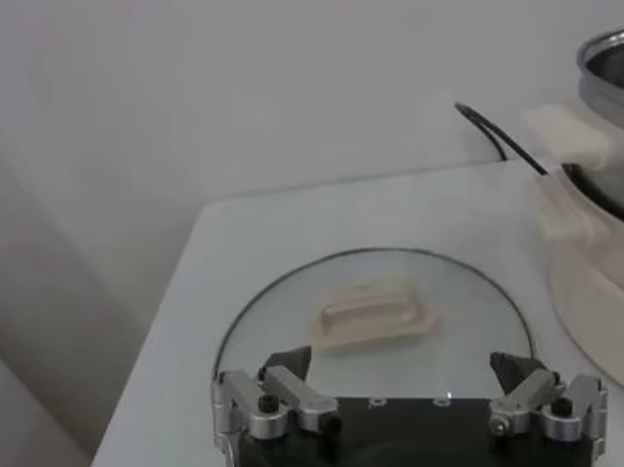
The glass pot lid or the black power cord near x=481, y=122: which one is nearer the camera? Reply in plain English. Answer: Of the glass pot lid and the black power cord near x=481, y=122, the camera is closer to the glass pot lid.
